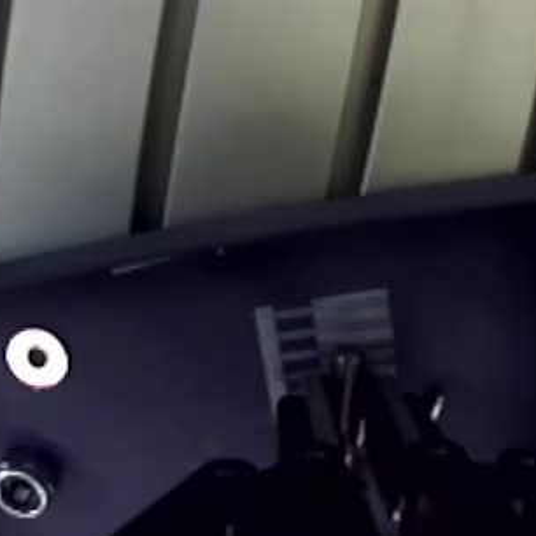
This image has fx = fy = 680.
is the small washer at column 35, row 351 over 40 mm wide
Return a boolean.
False

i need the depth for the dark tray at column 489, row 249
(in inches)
Approx. 6.6 in.

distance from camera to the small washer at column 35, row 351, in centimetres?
Approx. 18.7 cm.

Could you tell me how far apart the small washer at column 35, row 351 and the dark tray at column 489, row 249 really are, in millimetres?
Approx. 128 mm.

